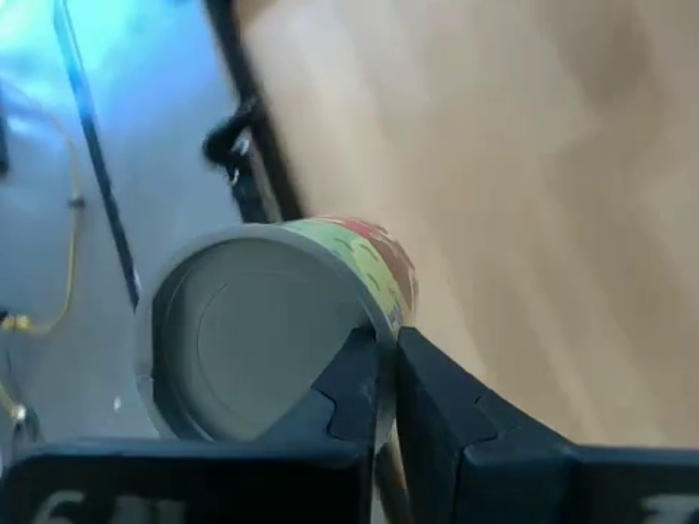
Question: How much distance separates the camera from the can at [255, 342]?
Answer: The can at [255, 342] sits 12.1 centimetres from the camera.

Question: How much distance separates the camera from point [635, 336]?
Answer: Point [635, 336] sits 31.7 centimetres from the camera.

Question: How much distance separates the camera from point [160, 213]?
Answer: Point [160, 213] sits 174.9 centimetres from the camera.

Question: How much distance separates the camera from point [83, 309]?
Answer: Point [83, 309] sits 194.9 centimetres from the camera.

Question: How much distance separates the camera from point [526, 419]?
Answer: Point [526, 419] sits 6.5 centimetres from the camera.

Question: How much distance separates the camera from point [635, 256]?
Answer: Point [635, 256] sits 31.9 centimetres from the camera.

